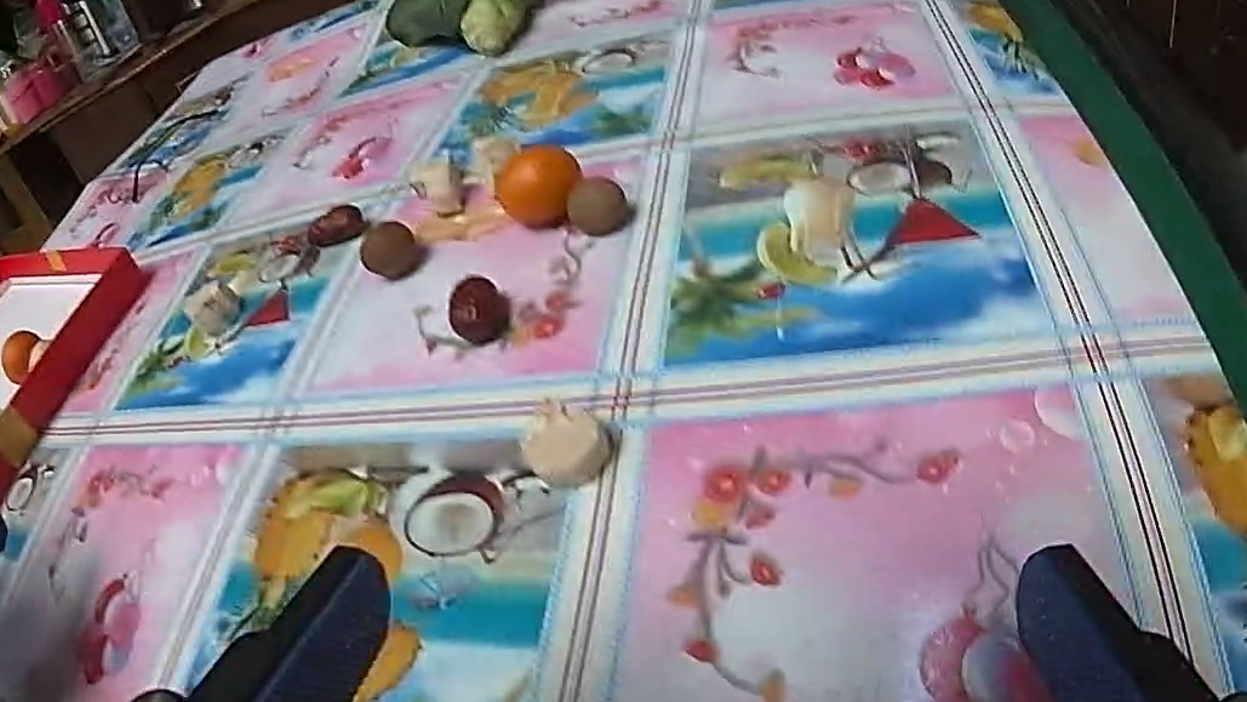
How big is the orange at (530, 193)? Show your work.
Actual size ≈ 3.4 cm
Endpoints: (520, 222), (550, 144)
Size in pixels = √((550 − 520)² + (222 − 144)²) = 84 px
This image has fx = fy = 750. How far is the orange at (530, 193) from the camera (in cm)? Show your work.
Depth = focal length × actual size / size in pixels = 750 × 3.4 / 84 = 30.4 cm
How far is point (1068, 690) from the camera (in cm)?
8.3
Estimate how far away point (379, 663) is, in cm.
17.7
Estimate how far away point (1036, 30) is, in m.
0.355
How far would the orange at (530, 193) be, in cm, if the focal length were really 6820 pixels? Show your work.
Depth = focal length × actual size / size in pixels = 6820 × 3.4 / 84 = 276.0 cm
